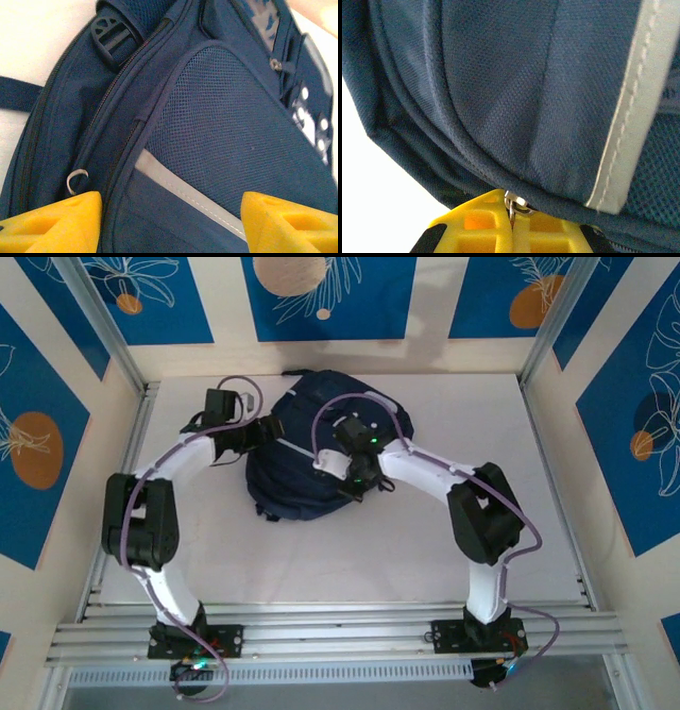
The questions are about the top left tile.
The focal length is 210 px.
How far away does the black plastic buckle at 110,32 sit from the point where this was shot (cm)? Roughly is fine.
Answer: About 14 cm
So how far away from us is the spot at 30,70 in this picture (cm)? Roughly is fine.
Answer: About 16 cm
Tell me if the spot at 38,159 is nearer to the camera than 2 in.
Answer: No
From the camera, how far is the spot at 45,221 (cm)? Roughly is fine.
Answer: About 7 cm
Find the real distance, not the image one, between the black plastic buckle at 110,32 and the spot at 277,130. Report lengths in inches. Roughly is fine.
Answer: About 6 in
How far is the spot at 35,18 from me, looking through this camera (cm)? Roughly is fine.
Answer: About 17 cm
